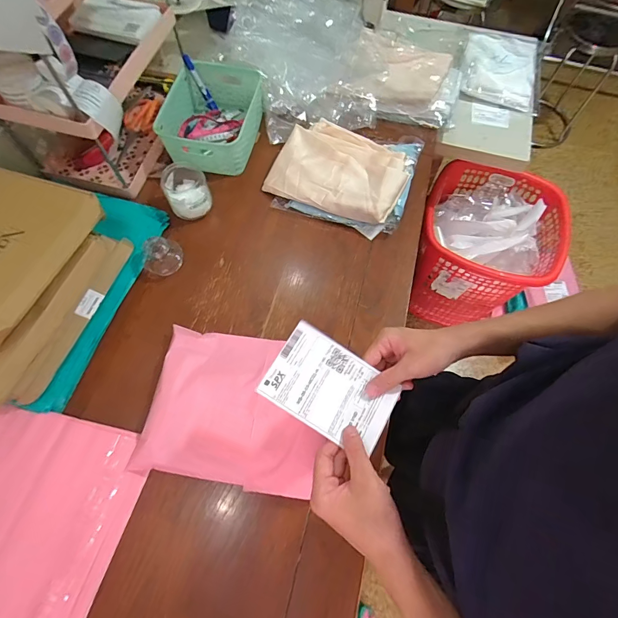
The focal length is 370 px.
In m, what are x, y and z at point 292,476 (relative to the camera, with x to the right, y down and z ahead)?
(-0.024, 0.258, 0.573)

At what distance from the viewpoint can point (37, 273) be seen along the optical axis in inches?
24.15

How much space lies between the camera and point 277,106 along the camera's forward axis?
87.1 cm

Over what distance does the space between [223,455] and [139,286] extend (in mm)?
385

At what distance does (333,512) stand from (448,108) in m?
0.906

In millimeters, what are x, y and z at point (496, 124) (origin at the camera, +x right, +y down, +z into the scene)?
(522, -513, 984)

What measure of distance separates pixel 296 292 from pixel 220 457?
1.067ft

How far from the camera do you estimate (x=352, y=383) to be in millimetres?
451

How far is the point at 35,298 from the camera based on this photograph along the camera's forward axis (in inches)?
23.72

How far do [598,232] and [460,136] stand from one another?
1.306 metres

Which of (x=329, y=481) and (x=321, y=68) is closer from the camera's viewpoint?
(x=329, y=481)

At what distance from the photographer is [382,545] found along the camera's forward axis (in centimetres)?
36.1

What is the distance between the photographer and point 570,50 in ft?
5.344

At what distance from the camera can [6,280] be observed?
1.917 feet

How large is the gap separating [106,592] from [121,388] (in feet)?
0.973

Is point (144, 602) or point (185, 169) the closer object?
point (144, 602)

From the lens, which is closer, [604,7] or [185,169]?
[185,169]

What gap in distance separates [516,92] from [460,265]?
0.495 metres

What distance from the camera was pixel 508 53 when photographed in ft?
3.252

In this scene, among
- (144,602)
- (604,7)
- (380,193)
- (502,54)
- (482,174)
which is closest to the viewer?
(144,602)

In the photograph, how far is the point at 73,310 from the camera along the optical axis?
0.659m

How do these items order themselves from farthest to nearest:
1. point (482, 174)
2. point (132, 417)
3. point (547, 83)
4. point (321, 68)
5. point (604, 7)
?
point (547, 83) > point (604, 7) > point (482, 174) > point (321, 68) > point (132, 417)

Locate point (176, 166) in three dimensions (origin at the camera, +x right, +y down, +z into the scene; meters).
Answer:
(-0.283, -0.305, 0.780)
